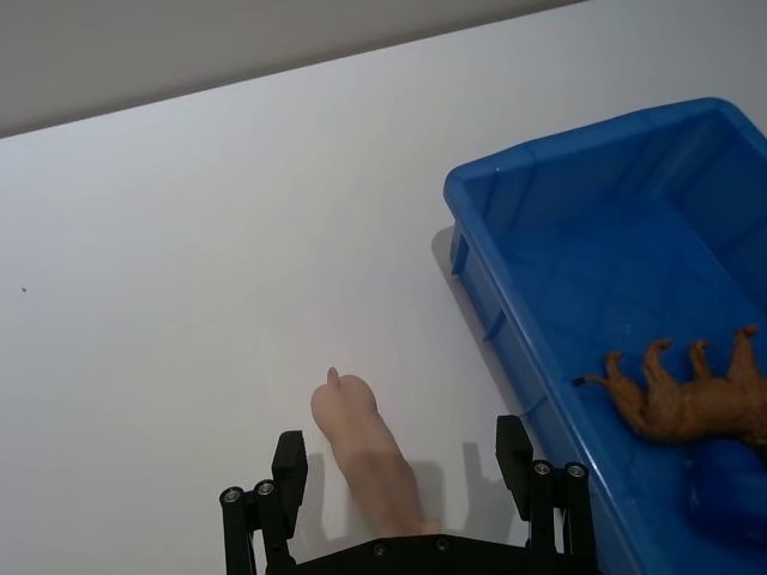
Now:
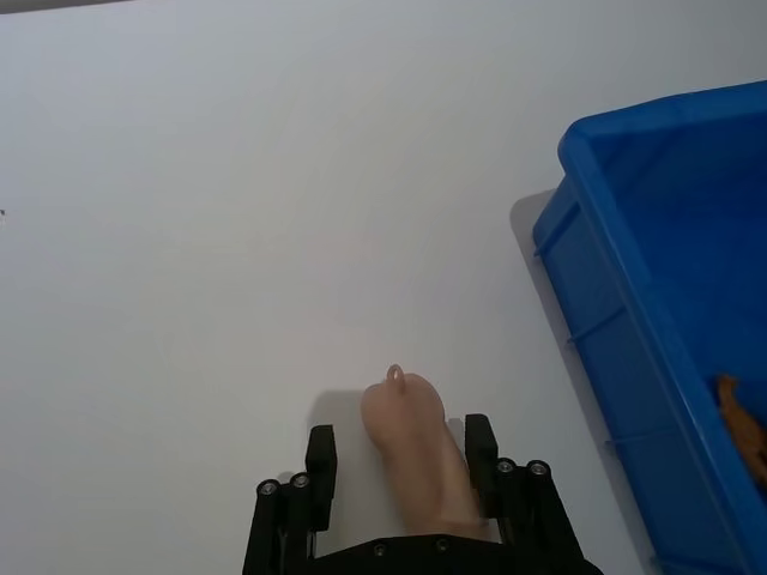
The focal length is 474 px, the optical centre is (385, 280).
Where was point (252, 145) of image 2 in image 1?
[219, 212]
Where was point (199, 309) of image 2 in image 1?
[184, 346]
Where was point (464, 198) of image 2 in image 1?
[393, 235]
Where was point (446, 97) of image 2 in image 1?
[374, 156]
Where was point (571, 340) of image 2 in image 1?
[486, 340]
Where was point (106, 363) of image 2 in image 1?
[112, 397]
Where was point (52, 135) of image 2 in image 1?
[58, 221]
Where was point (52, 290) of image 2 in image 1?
[65, 343]
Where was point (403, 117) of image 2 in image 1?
[340, 176]
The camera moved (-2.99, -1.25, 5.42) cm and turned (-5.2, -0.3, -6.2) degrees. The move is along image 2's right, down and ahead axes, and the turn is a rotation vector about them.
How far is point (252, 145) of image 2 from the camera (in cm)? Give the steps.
Same point in image 1: (219, 212)
Lens distortion: small
With the camera's turn undone = (219, 212) rotated by (5.2, 0.3, 6.2) degrees = (229, 150)
Shift in x = 229 - 252 = -23 px
Pixels from centre = 229 - 385 = -156 px
Depth = (focal length × move right - pixels from centre × move ahead) / shift = (474 × (-2.99) - (-156) × 5.42) / (-23) = (-1417.26 - (-845.52)) / (-23) = -571.74 / (-23) = 24.9 cm
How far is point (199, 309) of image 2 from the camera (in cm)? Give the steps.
Same point in image 1: (184, 346)
Lens distortion: small
With the camera's turn undone = (184, 346) rotated by (5.2, 0.3, 6.2) degrees = (185, 281)
Shift in y = 281 - 309 = -28 px
Pixels from centre = 281 - 280 = 1 px
Depth = (focal length × move down - pixels from centre × move ahead) / shift = (474 × (-1.25) - 1 × 5.42) / (-28) = (-592.5 - 5.42) / (-28) = -597.92 / (-28) = 21.4 cm
